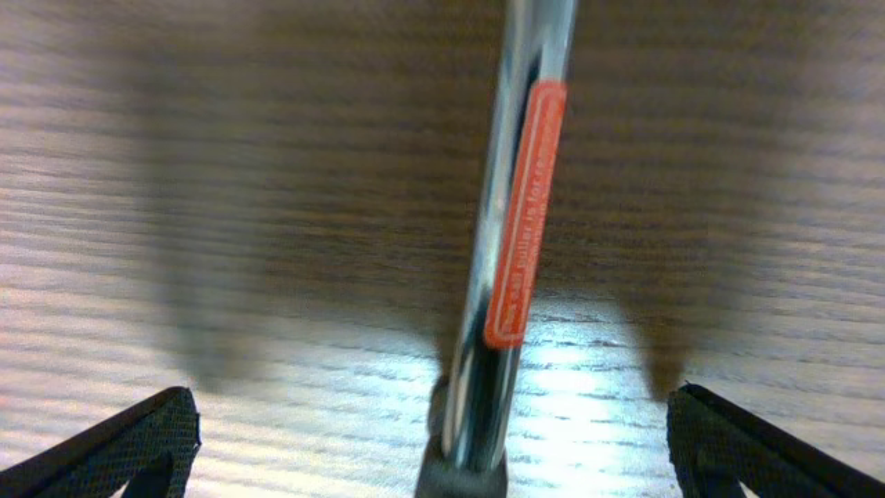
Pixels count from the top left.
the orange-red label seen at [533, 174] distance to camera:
2.4 in
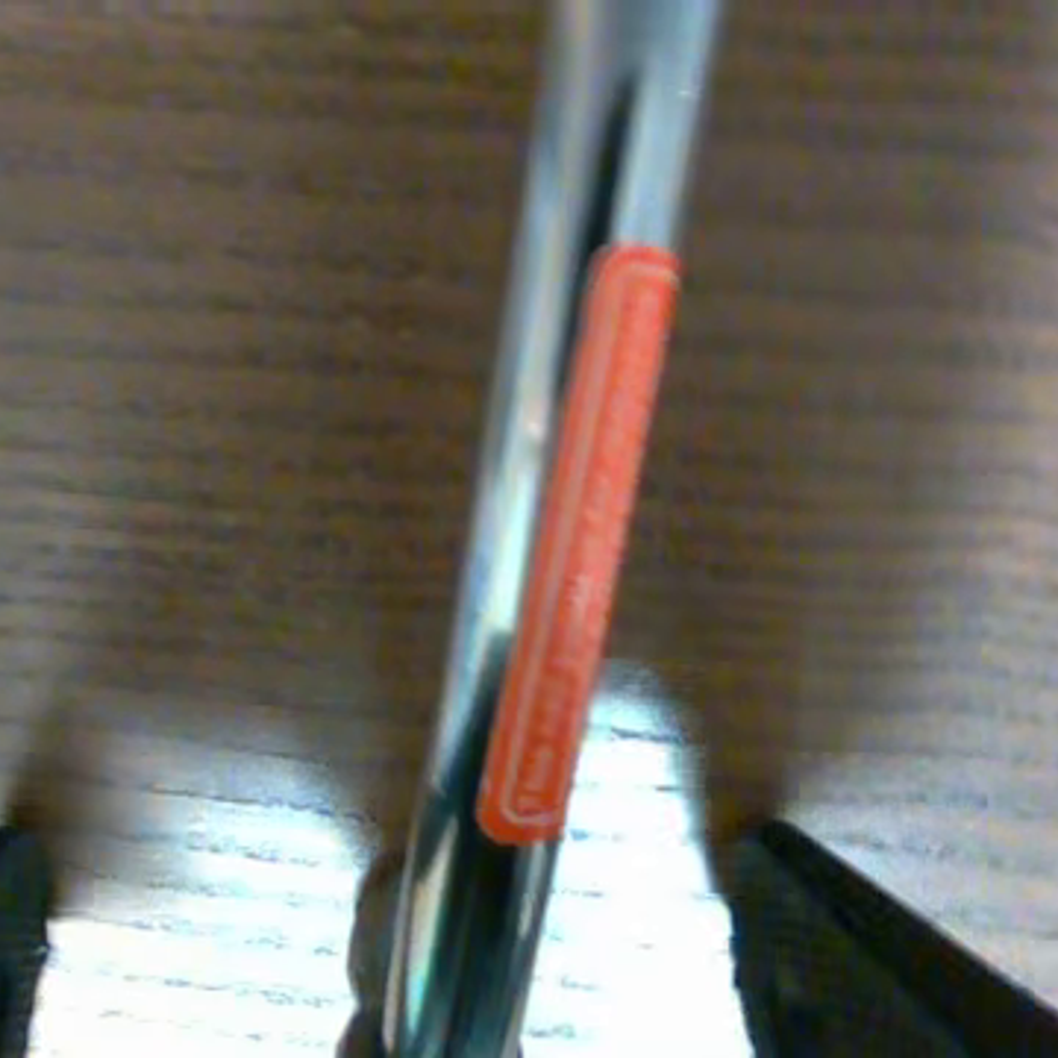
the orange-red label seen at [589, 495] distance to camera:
2.0 in
